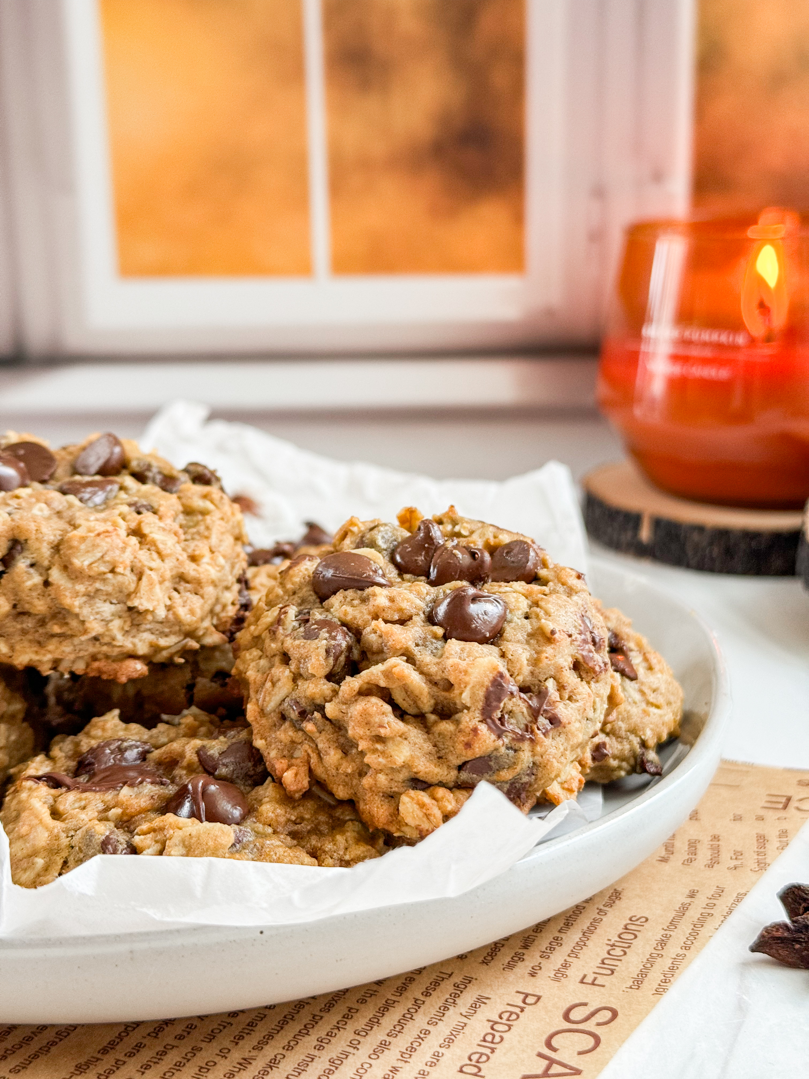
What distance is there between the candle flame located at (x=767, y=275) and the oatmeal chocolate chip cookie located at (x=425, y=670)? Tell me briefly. Best guess: 0.22 m.
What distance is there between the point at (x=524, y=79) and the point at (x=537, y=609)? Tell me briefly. Best guess: 0.33 m.
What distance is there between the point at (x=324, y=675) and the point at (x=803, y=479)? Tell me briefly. Best guess: 0.24 m.
